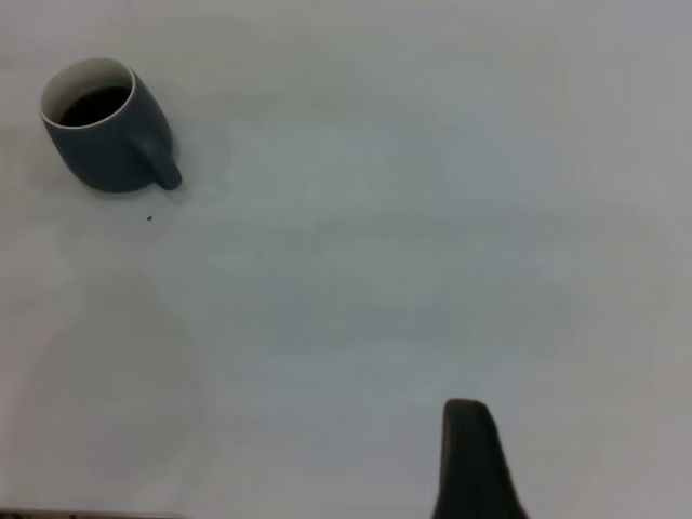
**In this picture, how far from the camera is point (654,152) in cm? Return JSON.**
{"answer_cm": 58.6}

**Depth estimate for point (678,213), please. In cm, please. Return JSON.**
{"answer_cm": 55.4}

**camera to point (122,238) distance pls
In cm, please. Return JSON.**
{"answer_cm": 57.7}

